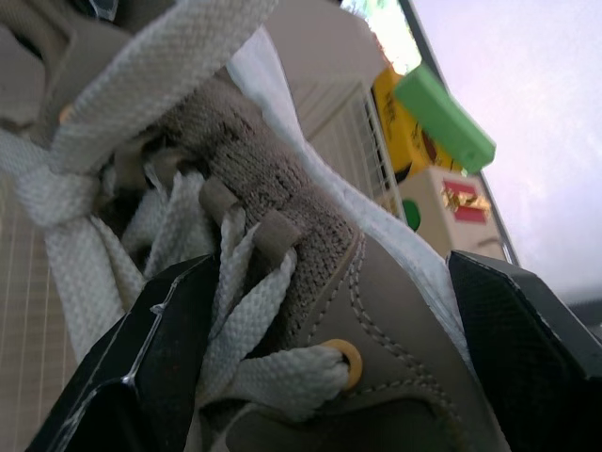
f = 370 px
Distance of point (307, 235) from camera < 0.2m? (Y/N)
Y.
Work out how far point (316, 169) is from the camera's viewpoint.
0.103m, roughly.
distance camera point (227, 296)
0.088m from the camera.
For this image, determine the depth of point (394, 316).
It's 0.083m away.
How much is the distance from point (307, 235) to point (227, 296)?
Around 0.024m.
